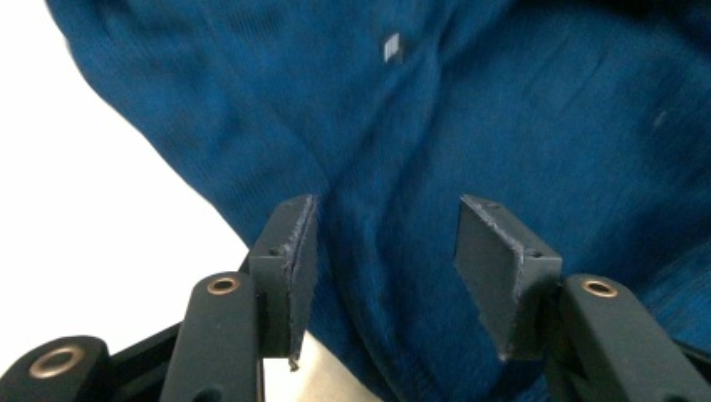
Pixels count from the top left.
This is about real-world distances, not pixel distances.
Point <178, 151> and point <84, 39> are 91 millimeters apart.
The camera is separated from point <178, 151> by 163 millimeters.
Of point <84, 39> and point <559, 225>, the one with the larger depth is point <84, 39>.
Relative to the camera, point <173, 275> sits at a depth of 146 millimeters.
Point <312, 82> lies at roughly 174 millimeters from the camera.
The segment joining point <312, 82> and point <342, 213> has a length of 69 millimeters.
